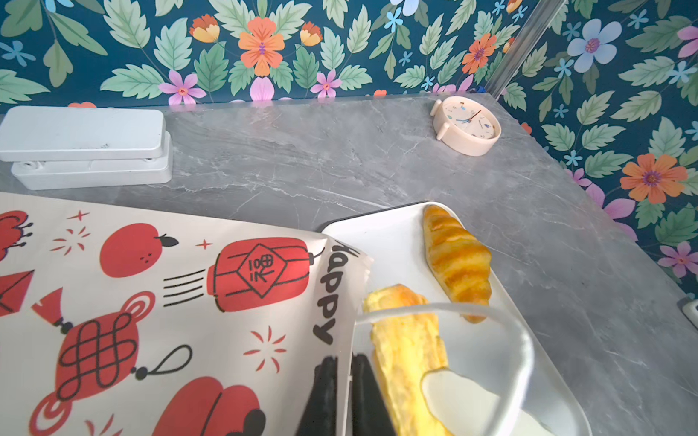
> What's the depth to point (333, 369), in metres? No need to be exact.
Roughly 0.09 metres.
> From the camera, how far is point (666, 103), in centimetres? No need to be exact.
The camera is 50 centimetres from point (666, 103).
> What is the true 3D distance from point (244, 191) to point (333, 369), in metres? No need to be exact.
Roughly 0.33 metres in a straight line.
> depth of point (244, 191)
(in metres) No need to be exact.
Depth: 0.37 metres.
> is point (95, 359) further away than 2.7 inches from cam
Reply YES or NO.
YES
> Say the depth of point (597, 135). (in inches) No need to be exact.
Approximately 23 inches.
